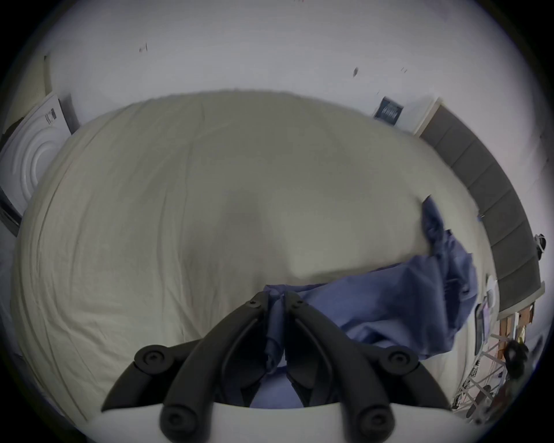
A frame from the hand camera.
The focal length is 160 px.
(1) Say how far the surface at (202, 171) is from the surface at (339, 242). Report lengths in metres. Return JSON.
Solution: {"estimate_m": 0.232}
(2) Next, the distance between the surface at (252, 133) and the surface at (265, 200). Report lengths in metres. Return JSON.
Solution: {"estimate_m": 0.184}
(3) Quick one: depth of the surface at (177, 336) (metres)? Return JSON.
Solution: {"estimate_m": 0.123}
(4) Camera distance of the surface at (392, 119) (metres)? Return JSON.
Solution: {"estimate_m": 0.704}
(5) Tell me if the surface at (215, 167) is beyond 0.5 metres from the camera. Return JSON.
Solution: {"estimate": false}
